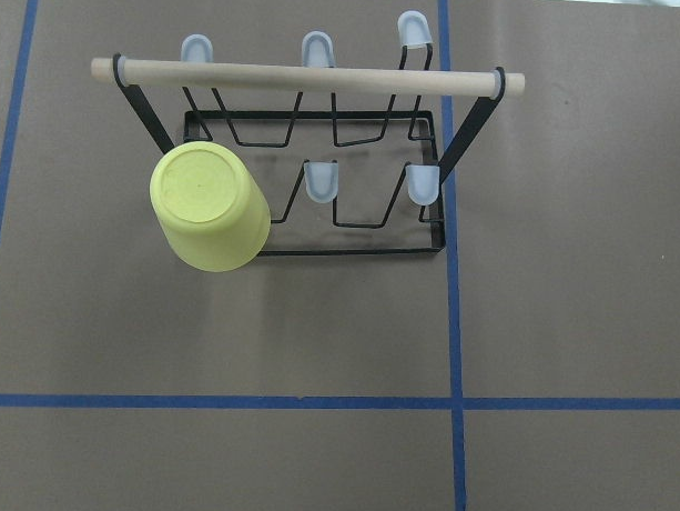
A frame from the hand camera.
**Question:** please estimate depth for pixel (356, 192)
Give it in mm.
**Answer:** 475 millimeters

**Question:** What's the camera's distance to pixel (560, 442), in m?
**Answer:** 0.439 meters

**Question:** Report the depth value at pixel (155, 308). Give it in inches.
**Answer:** 17.4 inches

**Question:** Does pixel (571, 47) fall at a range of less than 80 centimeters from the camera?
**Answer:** yes

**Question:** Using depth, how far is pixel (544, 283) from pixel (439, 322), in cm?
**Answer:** 10.3 centimeters

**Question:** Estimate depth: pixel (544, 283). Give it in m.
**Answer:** 0.467 meters

